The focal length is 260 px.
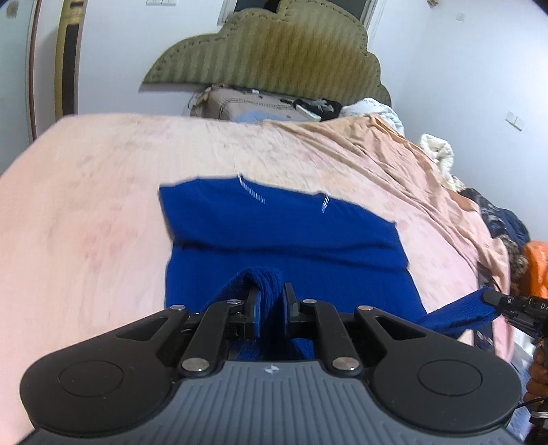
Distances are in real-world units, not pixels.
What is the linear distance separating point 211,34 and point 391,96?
1740mm

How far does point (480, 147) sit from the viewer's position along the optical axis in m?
1.407

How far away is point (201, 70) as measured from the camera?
1.247 meters

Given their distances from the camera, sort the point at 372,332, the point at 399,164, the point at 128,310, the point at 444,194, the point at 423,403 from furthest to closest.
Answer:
the point at 399,164 > the point at 444,194 > the point at 128,310 > the point at 372,332 > the point at 423,403

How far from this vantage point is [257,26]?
1179mm

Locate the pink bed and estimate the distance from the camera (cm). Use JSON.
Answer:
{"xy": [85, 205], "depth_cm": 35.0}

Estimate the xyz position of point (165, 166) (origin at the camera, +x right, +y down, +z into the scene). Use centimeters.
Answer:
(-22.1, -13.0, 49.9)

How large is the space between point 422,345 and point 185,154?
1.928 ft

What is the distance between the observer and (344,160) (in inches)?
29.40

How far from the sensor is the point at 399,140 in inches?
35.42

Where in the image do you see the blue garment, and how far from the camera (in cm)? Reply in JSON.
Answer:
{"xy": [284, 236], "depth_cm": 42.6}

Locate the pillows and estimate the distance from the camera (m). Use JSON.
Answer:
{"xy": [373, 106], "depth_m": 0.955}

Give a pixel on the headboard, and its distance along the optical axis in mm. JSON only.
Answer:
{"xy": [267, 51], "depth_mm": 1321}

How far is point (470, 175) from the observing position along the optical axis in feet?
5.034

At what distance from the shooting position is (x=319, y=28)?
131.2cm

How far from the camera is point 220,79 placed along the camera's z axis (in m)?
1.342

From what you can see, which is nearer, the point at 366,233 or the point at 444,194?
the point at 366,233

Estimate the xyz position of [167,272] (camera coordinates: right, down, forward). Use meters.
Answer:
(-0.133, 0.058, 0.308)

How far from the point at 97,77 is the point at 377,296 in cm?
158.5

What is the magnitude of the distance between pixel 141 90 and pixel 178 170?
3.638 feet

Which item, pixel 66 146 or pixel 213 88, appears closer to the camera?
pixel 66 146
